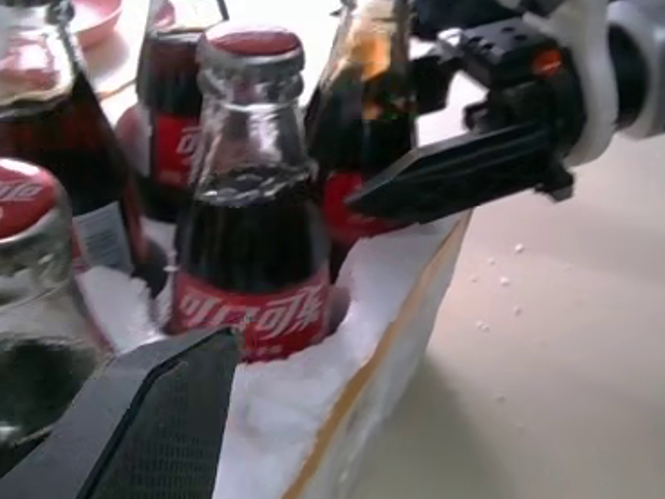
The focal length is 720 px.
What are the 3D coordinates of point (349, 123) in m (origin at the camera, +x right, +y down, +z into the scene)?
(0.007, -0.045, 0.264)

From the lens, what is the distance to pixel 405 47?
0.255 m

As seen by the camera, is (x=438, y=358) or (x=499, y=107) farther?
(x=438, y=358)

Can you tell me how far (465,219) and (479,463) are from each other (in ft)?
0.355

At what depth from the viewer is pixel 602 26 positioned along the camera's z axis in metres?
0.263

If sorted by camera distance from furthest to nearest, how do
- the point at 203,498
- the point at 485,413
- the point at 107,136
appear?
the point at 485,413 > the point at 107,136 > the point at 203,498

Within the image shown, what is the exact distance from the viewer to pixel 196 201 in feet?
0.712

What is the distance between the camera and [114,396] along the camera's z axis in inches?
2.98

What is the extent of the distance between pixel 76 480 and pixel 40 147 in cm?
19.7

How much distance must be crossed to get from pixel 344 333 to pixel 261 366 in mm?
30

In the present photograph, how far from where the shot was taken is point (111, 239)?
255 millimetres

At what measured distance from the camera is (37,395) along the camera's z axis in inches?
5.78

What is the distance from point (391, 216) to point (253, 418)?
9.5 centimetres

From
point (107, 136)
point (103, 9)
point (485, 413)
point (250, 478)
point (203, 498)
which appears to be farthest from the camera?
point (103, 9)

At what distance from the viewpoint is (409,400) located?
33.3 centimetres

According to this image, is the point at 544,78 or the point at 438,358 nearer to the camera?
the point at 544,78

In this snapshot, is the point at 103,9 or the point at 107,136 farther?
the point at 103,9

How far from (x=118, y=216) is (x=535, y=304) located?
0.238 m

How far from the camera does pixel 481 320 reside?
15.01 inches

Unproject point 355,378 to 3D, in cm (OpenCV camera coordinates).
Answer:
(0.7, 4.0, 22.0)

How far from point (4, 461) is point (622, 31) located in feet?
0.865

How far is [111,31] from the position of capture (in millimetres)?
634

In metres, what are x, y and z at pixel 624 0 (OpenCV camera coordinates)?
(0.121, -0.104, 0.290)
